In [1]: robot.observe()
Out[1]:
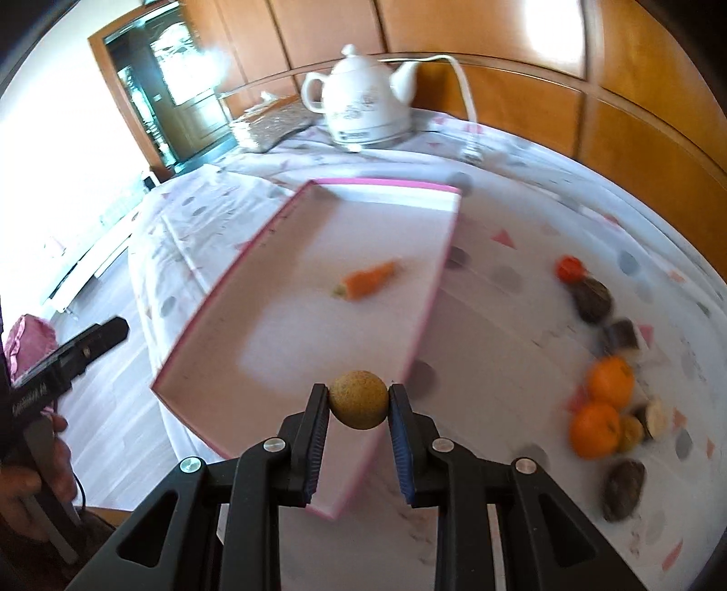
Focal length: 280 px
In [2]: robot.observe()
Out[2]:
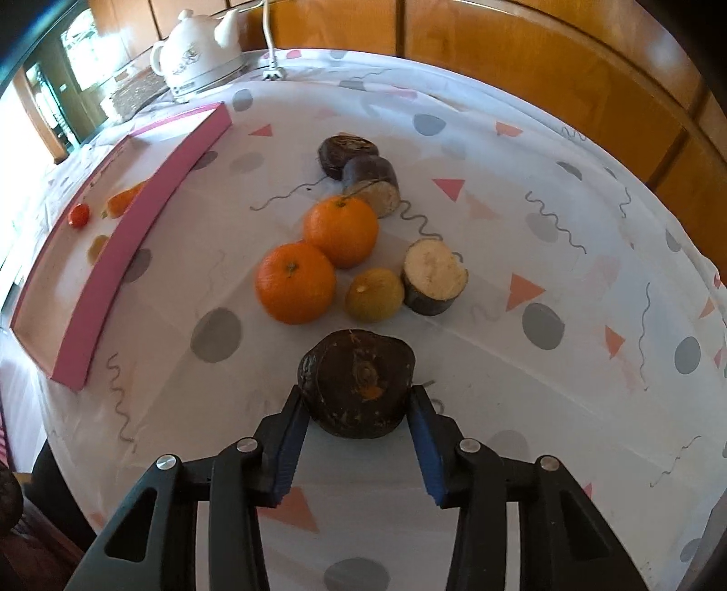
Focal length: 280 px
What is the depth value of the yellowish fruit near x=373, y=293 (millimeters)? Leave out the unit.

130

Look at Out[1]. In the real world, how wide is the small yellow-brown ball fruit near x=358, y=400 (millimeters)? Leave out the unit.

23

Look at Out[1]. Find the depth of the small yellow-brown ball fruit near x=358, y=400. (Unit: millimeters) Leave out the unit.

103

